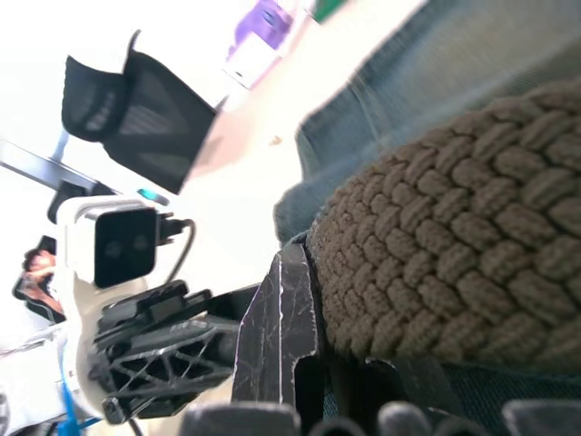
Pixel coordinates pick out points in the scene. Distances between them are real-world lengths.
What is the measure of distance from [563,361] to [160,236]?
0.615 ft

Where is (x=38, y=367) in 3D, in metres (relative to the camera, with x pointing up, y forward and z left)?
(-0.083, 0.198, 0.142)

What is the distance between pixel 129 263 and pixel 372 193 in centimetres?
15.1

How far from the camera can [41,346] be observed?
0.200 metres

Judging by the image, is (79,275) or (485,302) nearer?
(485,302)

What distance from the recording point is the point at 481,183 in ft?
0.190

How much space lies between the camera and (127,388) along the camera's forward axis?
144 mm

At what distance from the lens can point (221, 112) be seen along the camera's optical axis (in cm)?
72.4

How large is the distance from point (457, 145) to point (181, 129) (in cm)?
100.2

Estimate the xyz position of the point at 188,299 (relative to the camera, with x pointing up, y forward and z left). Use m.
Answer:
(-0.042, 0.187, 0.054)

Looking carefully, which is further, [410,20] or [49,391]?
[410,20]

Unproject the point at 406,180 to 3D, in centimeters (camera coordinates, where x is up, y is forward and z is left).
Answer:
(0.7, 6.2, -2.0)

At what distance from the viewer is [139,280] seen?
194 millimetres

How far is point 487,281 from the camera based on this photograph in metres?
0.054

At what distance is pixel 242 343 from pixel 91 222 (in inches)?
5.06

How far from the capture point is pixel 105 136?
1031 millimetres

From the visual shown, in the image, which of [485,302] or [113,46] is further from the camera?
[113,46]

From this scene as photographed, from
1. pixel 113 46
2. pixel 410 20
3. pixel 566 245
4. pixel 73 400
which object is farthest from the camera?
pixel 113 46

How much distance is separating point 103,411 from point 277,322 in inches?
5.03

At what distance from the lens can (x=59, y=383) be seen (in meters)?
0.198

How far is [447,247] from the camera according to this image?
58 millimetres

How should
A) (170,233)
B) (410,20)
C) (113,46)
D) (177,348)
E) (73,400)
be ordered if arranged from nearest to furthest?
1. (177,348)
2. (73,400)
3. (170,233)
4. (410,20)
5. (113,46)

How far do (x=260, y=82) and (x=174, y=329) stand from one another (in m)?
0.502
